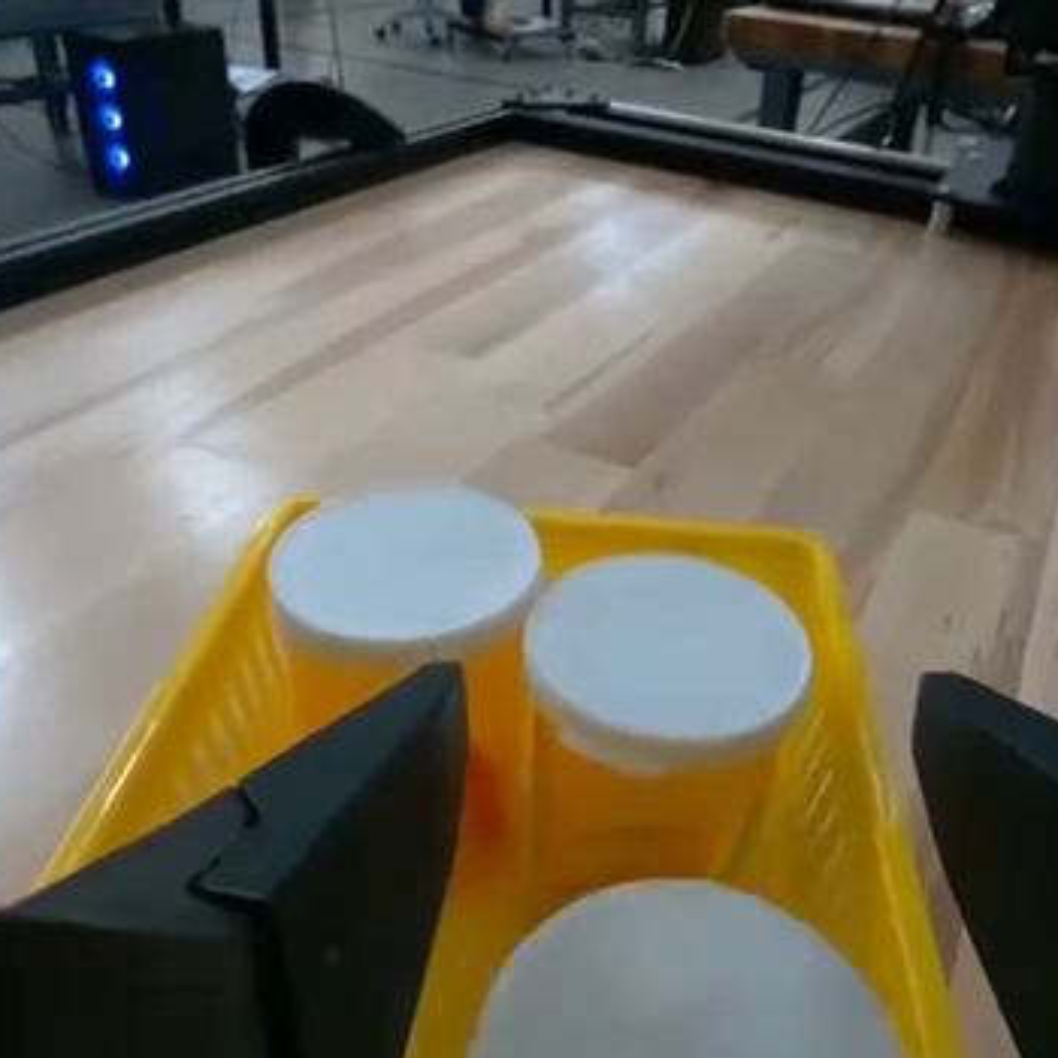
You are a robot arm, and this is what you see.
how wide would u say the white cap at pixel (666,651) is 4 cm
